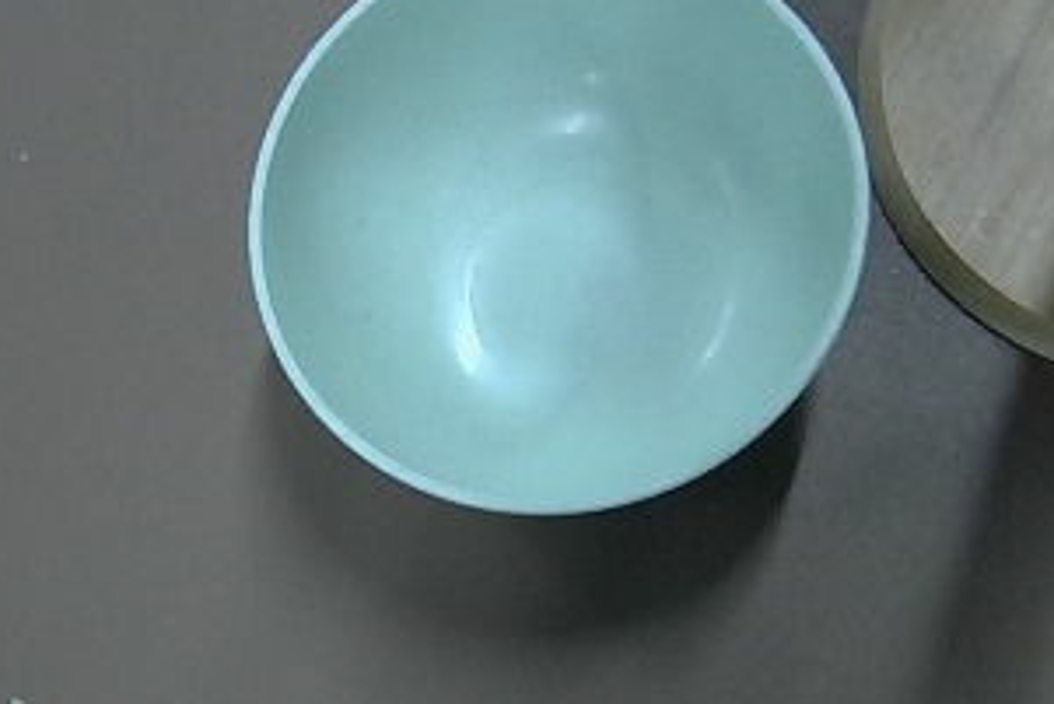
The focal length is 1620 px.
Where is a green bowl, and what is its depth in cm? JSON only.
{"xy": [562, 208], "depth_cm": 39.5}
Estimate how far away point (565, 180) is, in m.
0.394
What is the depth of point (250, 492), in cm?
40.6
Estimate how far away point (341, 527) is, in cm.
40.1
